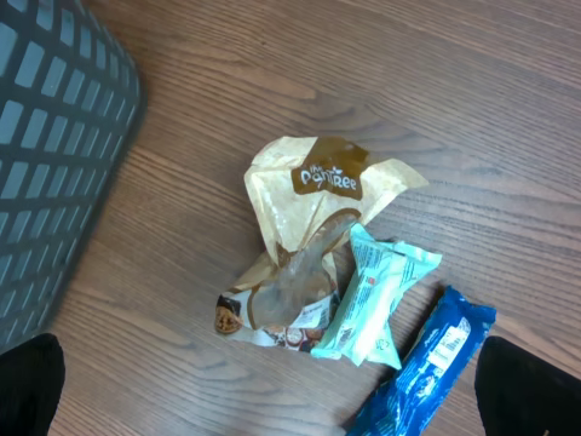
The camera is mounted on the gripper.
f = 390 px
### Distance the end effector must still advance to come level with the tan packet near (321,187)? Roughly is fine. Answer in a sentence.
In the gripper's forward direction, the gap from the tips to the tan packet near (321,187) measures 9 inches.

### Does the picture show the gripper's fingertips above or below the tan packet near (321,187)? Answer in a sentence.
In the picture, the gripper's fingertips are below the tan packet near (321,187).

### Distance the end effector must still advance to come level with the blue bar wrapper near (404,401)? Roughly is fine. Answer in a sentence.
In the gripper's forward direction, the gap from the tips to the blue bar wrapper near (404,401) measures 7 inches.

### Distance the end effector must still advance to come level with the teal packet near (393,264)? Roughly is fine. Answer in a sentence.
In the gripper's forward direction, the gap from the tips to the teal packet near (393,264) measures 8 inches.

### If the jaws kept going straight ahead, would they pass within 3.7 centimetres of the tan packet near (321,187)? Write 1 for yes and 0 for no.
0

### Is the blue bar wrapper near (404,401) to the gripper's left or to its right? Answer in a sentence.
Relative to the end effector, the blue bar wrapper near (404,401) falls on the right.

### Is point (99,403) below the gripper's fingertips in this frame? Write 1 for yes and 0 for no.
1.

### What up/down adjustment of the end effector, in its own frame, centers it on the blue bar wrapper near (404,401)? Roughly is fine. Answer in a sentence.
In the gripper's own frame, the vertical correction needed to align with the blue bar wrapper near (404,401) is 9 inches down.

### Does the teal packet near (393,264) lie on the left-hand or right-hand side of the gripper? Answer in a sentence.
To grasp the teal packet near (393,264), the jaws have to slide right.

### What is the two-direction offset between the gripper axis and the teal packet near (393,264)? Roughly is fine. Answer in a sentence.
Aligning the claw with the teal packet near (393,264) in gripper coordinates takes 4 inches right and 4 inches down.

